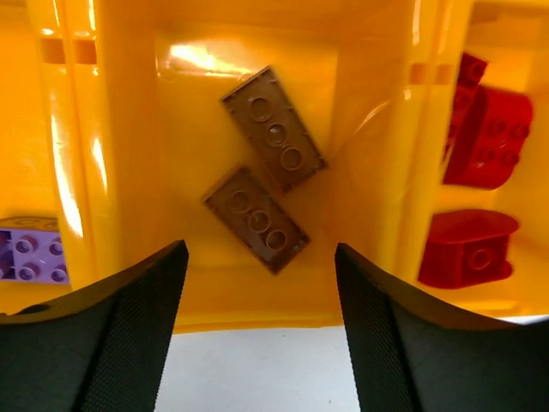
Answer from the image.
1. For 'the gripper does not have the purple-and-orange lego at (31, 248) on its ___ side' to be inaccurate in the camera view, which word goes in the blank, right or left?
Left.
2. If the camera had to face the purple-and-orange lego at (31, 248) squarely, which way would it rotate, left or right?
Left.
